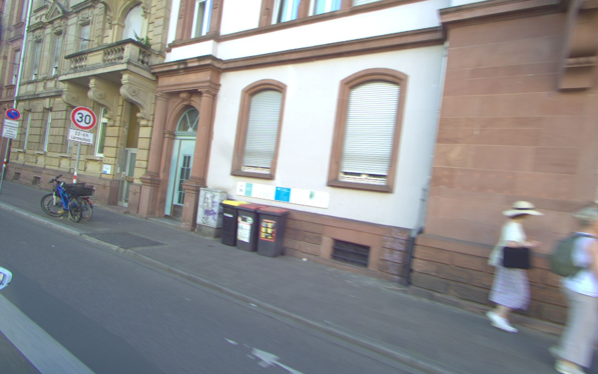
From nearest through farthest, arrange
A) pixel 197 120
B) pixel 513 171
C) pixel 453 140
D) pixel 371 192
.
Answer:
pixel 513 171 < pixel 453 140 < pixel 371 192 < pixel 197 120

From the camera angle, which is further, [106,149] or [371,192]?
[106,149]

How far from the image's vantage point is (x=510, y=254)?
4180 millimetres

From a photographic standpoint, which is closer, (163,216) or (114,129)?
(163,216)

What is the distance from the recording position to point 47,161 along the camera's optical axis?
48.8 feet

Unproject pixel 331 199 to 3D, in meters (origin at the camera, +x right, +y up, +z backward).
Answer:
(0.70, -0.09, -6.95)

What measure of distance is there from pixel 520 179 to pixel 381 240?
2.57 meters

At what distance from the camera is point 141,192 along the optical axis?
1031cm

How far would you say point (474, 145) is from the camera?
16.6 ft

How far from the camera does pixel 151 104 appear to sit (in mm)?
10455

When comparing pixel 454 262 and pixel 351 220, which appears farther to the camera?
pixel 351 220

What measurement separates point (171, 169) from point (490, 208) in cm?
914

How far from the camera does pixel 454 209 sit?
5.16m

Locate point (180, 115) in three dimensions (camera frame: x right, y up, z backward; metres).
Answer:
(-3.96, 2.55, -10.17)

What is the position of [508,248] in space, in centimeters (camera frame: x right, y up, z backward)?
(287, -71, -424)

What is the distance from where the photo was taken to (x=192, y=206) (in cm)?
882

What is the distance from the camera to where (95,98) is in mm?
10946

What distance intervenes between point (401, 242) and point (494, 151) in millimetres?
2178

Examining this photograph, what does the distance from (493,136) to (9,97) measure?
82.3 ft

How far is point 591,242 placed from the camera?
3.14m

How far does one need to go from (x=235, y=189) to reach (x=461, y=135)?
222 inches

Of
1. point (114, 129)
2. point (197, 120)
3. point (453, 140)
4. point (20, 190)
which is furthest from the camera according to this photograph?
point (20, 190)

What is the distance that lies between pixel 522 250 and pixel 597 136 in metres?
1.94
